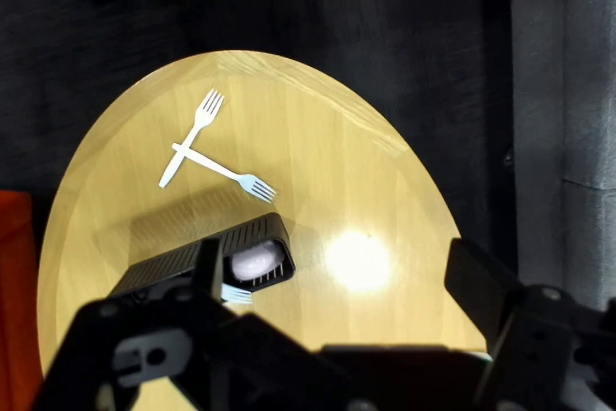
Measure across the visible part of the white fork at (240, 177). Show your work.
Actual span ≈ 15.5 cm
Edges: (182, 146), (274, 196)
Span in pixels = √((274 - 182)² + (196 - 146)²) = 105 px
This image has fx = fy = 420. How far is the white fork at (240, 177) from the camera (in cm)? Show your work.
Distance from the camera = focal length · actual span / span in pixels = 420 · 15.5 / 105 = 62.0 cm
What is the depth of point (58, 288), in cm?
68.5
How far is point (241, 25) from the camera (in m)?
1.055
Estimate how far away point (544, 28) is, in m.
0.837
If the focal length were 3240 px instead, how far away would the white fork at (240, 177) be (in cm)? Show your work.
Distance from the camera = focal length · actual span / span in pixels = 3240 · 15.5 / 105 = 478.3 cm
